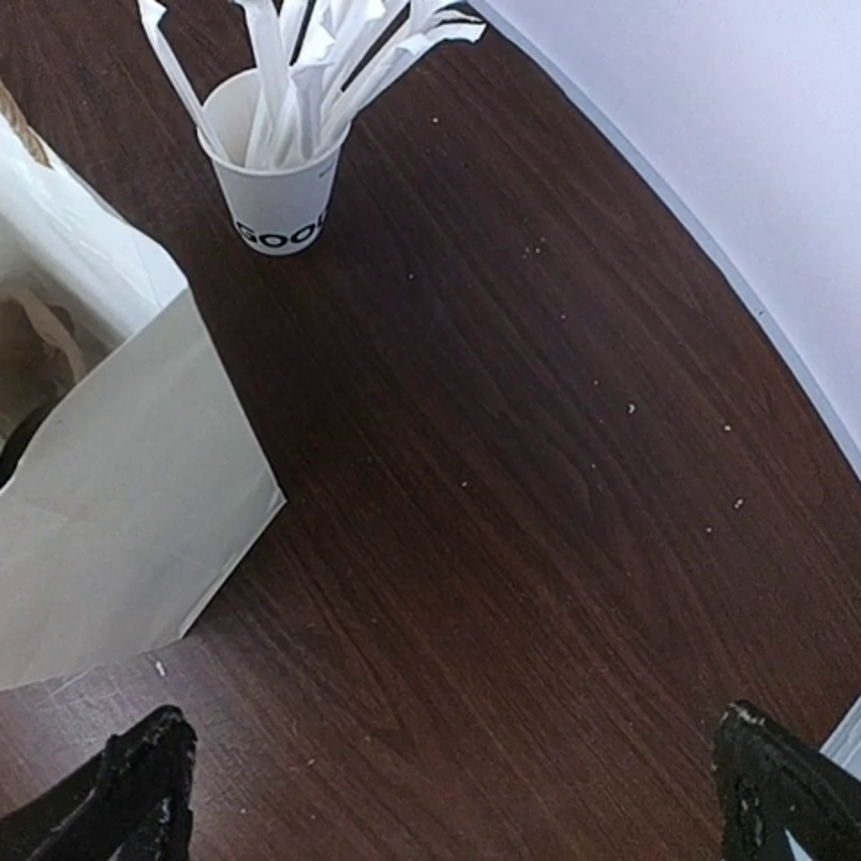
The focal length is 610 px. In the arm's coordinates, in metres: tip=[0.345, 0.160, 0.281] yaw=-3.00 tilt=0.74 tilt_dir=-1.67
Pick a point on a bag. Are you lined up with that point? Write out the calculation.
Bag: at (45, 587)
Where the gripper would land if lowered vertically: (360, 651)
Error right in the picture ≈ -0.094 m
Error up in the picture ≈ 0.026 m
Picture right, in the arm's axes = (cos(yaw), sin(yaw)) = (cos(-3.00), sin(-3.00)) = (-0.990, -0.141)
Picture up, in the arm's axes = (-sin(yaw), cos(yaw)) = (0.141, -0.990)
Move = error right * picture right + error up * picture up = -0.094 * (-0.990, -0.141) + 0.026 * (0.141, -0.990) = (0.097, -0.012) m
Goal = tip + move = (0.345, 0.160) + (0.097, -0.012) = (0.442, 0.148) m
Length of the move = sqrt(0.097^2 + (-0.012)^2) = 0.098 m
Lined up (within 0.02 m)? 0.098 >= 0.02, so no
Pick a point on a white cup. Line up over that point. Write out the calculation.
White cup: at (280, 205)
Where the gripper would land if lowered vertically: (360, 651)
Error right in the picture ≈ -0.059 m
Error up in the picture ≈ 0.250 m
Picture right, in the arm's axes = (cos(yaw), sin(yaw)) = (cos(-3.00), sin(-3.00)) = (-0.990, -0.141)
Picture up, in the arm's axes = (-sin(yaw), cos(yaw)) = (0.141, -0.990)
Move = error right * picture right + error up * picture up = -0.059 * (-0.990, -0.141) + 0.250 * (0.141, -0.990) = (0.094, -0.239) m
Goal = tip + move = (0.345, 0.160) + (0.094, -0.239) = (0.439, -0.079) m
Length of the move = sqrt(0.094^2 + (-0.239)^2) = 0.257 m
Lined up before the move (within 0.02 m)? 0.257 >= 0.02, so no
